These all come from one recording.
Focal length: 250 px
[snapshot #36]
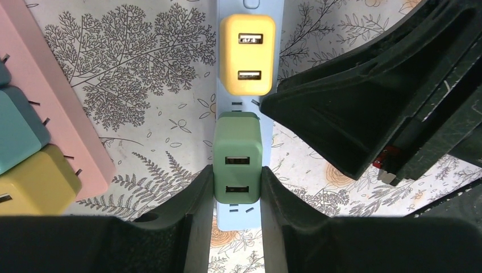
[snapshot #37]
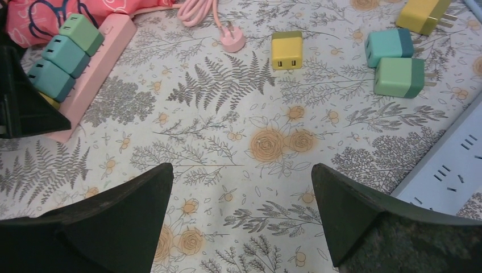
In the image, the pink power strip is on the left.
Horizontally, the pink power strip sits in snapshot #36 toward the left.
